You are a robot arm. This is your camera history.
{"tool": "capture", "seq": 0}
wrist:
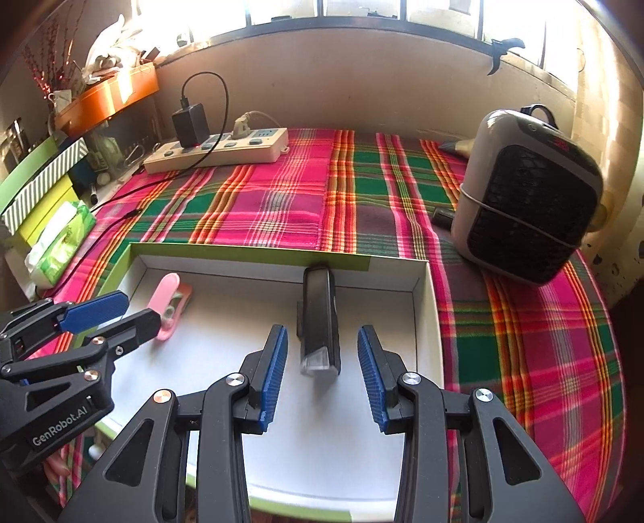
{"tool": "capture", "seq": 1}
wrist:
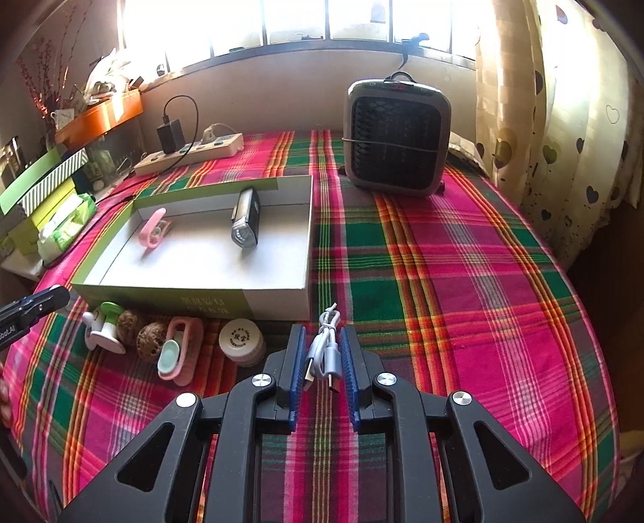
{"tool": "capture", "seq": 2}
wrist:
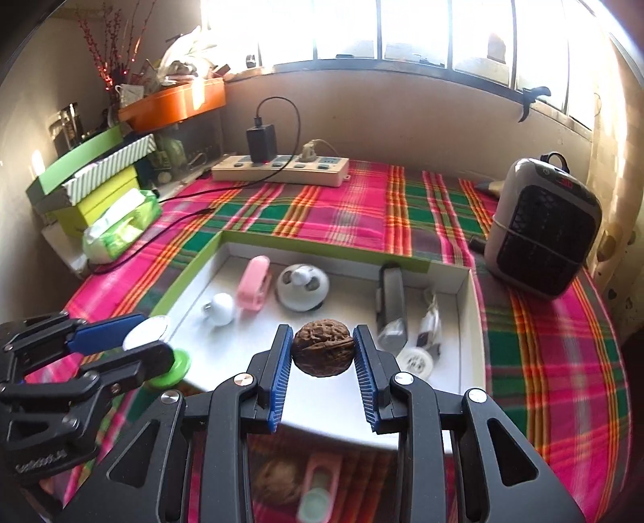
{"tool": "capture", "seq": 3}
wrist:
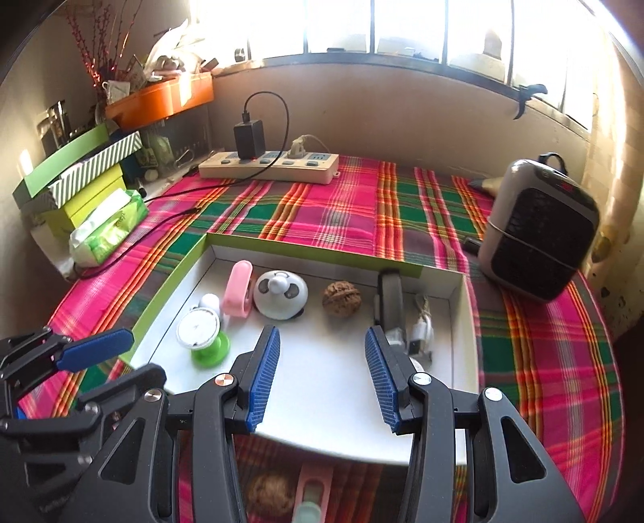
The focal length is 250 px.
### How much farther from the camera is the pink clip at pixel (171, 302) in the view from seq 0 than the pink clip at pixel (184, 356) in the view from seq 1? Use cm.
2.7 cm

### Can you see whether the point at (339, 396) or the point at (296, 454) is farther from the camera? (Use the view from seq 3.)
the point at (339, 396)

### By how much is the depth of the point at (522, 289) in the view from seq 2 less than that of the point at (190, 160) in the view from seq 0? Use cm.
11.6 cm

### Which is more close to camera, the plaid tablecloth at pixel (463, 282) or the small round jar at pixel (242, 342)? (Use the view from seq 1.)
the small round jar

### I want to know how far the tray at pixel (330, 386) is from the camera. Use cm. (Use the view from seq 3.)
roughly 15.8 cm

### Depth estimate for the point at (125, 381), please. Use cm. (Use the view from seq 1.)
roughly 13.1 cm

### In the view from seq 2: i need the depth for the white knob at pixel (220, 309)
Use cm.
roughly 18.3 cm

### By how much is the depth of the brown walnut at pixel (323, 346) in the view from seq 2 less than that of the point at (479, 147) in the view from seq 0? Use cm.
2.5 cm

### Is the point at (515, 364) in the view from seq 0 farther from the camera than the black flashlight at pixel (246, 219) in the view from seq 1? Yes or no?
no

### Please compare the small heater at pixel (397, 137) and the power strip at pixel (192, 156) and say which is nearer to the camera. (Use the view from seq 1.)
the small heater

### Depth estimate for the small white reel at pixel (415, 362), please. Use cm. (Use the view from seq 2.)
roughly 14.7 cm

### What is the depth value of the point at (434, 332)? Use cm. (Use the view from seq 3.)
roughly 18.2 cm

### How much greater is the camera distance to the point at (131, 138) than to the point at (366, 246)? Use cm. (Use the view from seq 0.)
roughly 15.5 cm

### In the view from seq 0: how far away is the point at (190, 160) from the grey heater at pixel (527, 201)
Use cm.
roughly 41.2 cm

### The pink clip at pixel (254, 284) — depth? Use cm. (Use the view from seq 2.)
roughly 19.9 cm

